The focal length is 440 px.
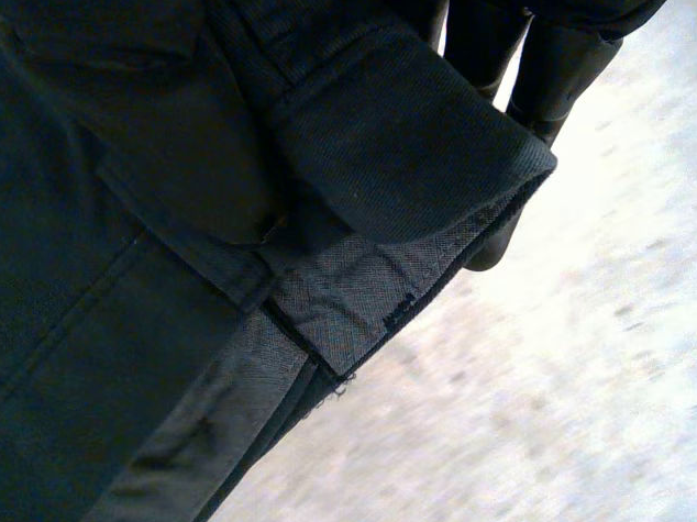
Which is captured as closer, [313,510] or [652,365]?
[313,510]

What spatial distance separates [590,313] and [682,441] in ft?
0.60

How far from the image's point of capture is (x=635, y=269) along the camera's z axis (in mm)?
594

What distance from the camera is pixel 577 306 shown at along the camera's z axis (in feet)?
1.86

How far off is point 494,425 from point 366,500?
0.564ft

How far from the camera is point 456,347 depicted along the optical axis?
0.54 meters

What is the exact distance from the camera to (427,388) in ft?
1.70

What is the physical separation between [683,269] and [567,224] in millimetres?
175

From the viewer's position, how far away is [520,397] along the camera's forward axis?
20.65 inches

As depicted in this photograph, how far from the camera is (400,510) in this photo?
18.55 inches

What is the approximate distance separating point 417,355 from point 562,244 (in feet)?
0.84

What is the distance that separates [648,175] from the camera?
0.64 m

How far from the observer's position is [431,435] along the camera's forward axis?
501 mm

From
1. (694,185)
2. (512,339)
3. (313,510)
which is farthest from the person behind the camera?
(694,185)

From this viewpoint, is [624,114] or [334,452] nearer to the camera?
[334,452]

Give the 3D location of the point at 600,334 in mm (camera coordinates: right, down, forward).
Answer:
(327, 96, 562)

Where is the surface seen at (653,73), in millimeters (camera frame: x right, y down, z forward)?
(488, -301, 689)
